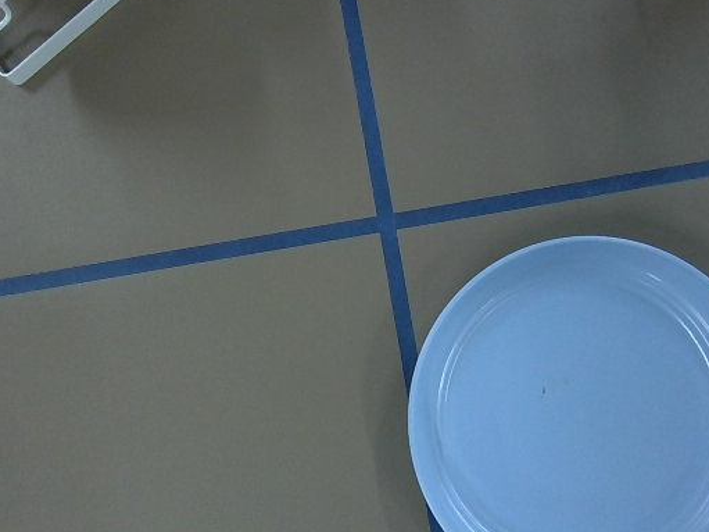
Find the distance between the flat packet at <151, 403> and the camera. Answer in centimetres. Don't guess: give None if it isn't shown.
None
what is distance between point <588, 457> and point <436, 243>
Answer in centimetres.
15.4 cm.
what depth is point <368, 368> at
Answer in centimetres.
38.1 cm.
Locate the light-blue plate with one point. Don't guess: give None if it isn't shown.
<594, 422>
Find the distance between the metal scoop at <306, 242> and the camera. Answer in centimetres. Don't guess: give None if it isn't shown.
None
